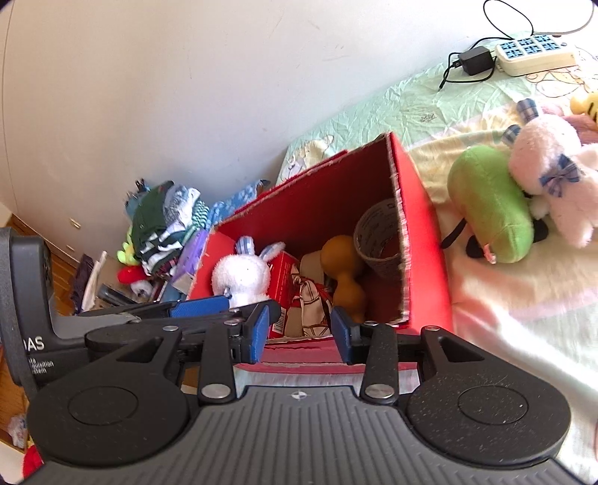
Query: does the point at (262,58) sit closer to the lens than the point at (353,159) does
True or false?
Result: False.
Query: Looking at this photo, is the point at (193,210) farther from the camera than the point at (467,98)? True or false?
Result: True.
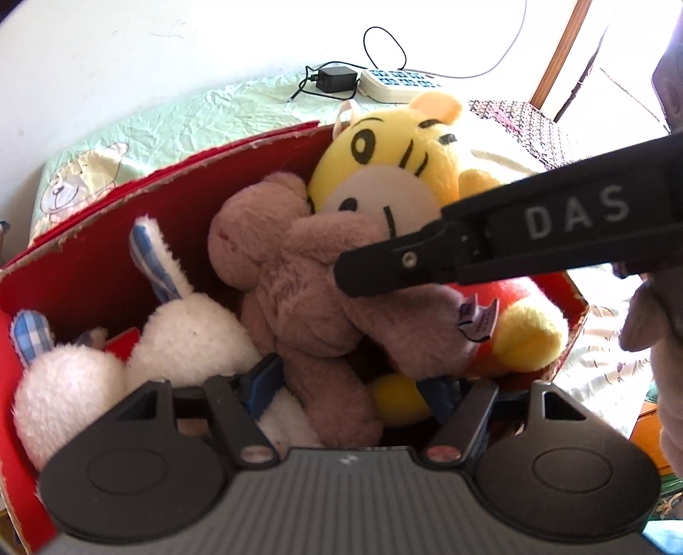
Query: does the point at (570,80) sit closer to the lens than the point at (352,389) does
True or false?
Result: False.
Query: Looking at this photo, is the point at (311,337) farther from the camera than the point at (354,120)? True or false?
Result: False.
